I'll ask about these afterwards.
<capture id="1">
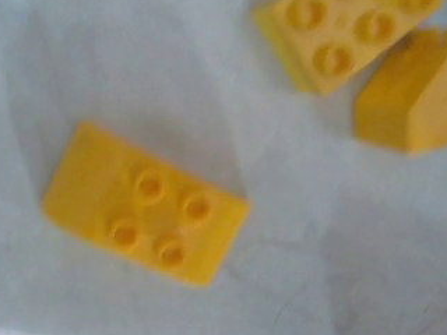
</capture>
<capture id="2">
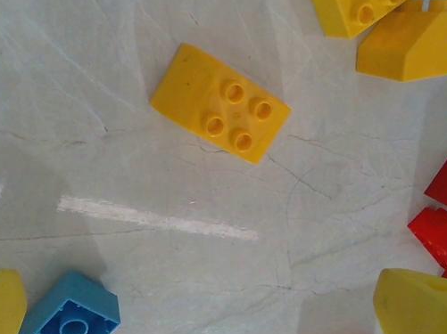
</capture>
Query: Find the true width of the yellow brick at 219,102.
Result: 3.1 cm
